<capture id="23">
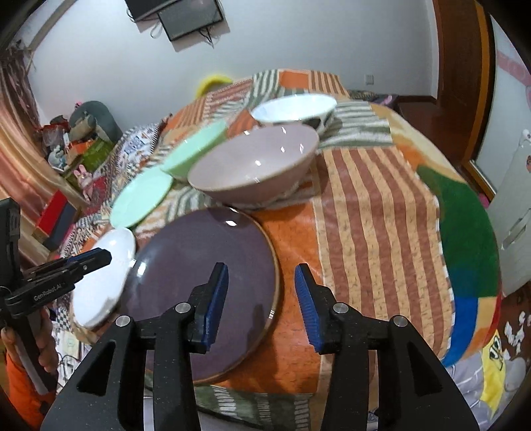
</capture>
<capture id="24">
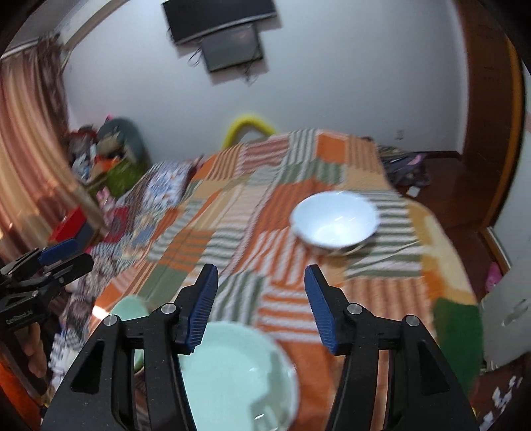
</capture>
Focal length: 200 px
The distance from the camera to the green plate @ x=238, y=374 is 0.202m.
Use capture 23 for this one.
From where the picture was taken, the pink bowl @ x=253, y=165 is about 0.276m away.
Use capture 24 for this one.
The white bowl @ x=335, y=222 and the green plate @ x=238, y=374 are 0.304m apart.
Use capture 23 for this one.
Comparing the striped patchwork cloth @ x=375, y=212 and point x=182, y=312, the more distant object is the striped patchwork cloth @ x=375, y=212.
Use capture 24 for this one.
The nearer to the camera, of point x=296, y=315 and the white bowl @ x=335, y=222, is point x=296, y=315.
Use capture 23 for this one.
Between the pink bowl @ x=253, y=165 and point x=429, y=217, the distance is 0.228m.
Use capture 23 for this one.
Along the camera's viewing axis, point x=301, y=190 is 0.227m out.
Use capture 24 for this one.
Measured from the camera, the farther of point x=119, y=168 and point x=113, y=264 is point x=119, y=168.
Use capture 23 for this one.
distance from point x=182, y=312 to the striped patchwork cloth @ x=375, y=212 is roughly 0.181m
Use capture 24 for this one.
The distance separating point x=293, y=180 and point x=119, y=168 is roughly 1.449m.
